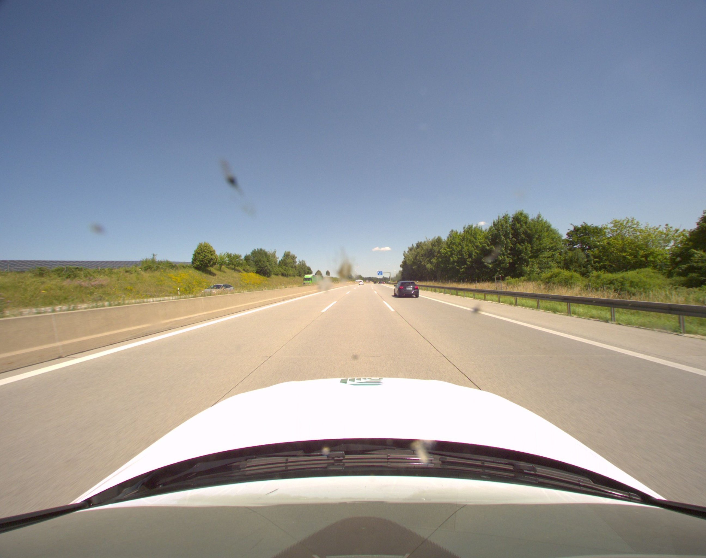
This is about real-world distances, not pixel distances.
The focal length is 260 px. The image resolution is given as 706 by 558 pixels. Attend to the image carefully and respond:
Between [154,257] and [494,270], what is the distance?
58.3m

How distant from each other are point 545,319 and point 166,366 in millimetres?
11529

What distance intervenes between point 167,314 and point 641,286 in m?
26.3

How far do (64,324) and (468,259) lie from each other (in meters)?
49.4

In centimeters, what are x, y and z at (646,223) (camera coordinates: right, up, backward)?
(3805, 706, -3480)

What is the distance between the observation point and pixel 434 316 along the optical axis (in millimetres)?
10812

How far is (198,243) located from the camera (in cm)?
5990

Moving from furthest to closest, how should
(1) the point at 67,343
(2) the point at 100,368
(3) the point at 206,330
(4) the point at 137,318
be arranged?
(3) the point at 206,330
(4) the point at 137,318
(1) the point at 67,343
(2) the point at 100,368

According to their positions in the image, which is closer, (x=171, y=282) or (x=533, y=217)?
(x=533, y=217)

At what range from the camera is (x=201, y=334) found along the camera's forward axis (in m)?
7.65

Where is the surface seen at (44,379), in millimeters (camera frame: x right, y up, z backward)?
(-4936, -1582, -4158)

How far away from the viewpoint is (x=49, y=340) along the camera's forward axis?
5.28 m

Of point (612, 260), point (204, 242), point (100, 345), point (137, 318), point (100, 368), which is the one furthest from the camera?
point (204, 242)

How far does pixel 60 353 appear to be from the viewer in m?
5.39

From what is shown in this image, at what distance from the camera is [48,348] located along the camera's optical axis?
5227 millimetres

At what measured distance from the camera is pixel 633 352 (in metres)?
5.56

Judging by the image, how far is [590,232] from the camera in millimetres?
43165

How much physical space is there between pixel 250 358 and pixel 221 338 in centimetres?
250

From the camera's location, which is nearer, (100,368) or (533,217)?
(100,368)

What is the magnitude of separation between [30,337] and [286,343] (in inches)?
186

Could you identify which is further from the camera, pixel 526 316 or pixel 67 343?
pixel 526 316

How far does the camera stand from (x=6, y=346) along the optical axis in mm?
4642

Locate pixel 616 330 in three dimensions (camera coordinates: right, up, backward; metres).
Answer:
(7.43, -1.51, -7.60)
